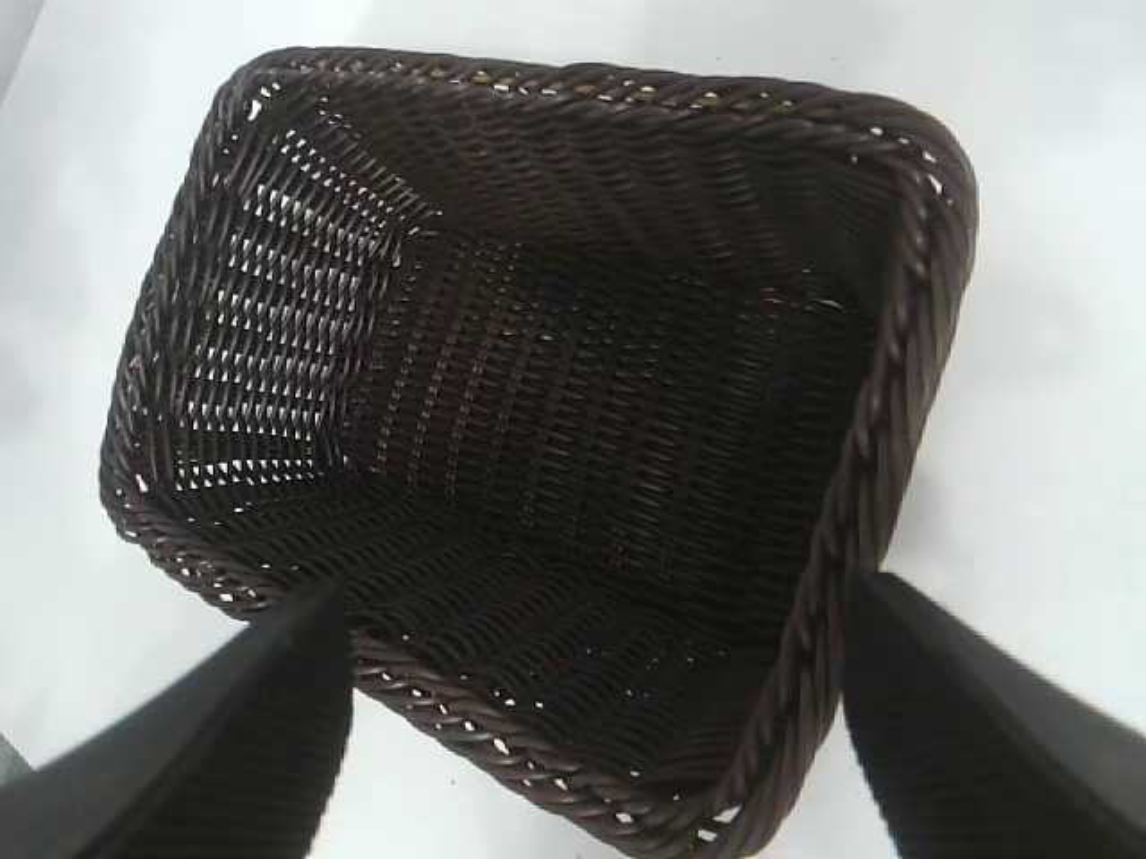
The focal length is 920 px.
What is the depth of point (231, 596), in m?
0.30
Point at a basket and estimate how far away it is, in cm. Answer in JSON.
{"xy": [539, 432], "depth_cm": 37.6}
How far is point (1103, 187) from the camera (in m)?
0.31
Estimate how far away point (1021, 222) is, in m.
0.32
